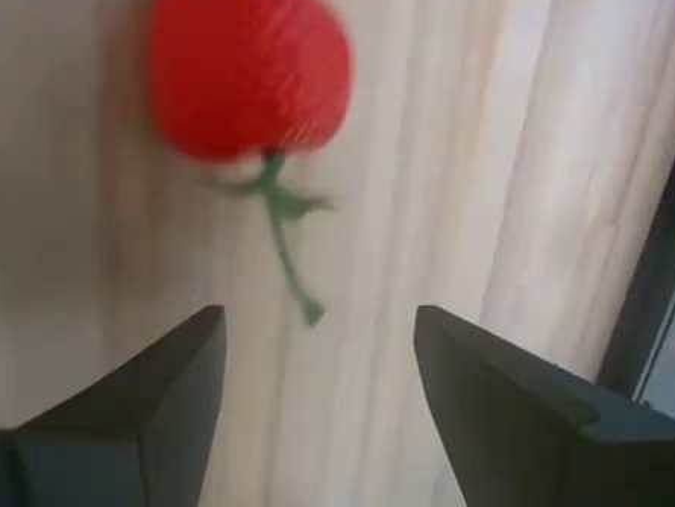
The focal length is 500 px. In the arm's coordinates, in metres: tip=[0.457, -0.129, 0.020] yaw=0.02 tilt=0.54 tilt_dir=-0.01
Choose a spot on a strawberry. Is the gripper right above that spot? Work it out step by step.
Strawberry: at (249, 52)
Where the gripper would land: (265, 271)
Error right in the image: about -0.016 m
Error up in the image: about 0.055 m
Image right, in the arm's axes = (cos(yaw), sin(yaw)) = (cos(0.02), sin(0.02)) = (1.000, 0.020)
Image up, in the arm's axes = (-sin(yaw), cos(yaw)) = (-0.020, 1.000)
Move = error right * image right + error up * image up = -0.016 * (1.000, 0.020) + 0.055 * (-0.020, 1.000) = (-0.017, 0.055) m
New position = tip + move = (0.457, -0.129) + (-0.017, 0.055) = (0.440, -0.074) m
Distance to move = sqrt((-0.017)^2 + 0.055^2) = 0.058 m
Lined up (within 0.02 m)? 0.058 >= 0.02, so no
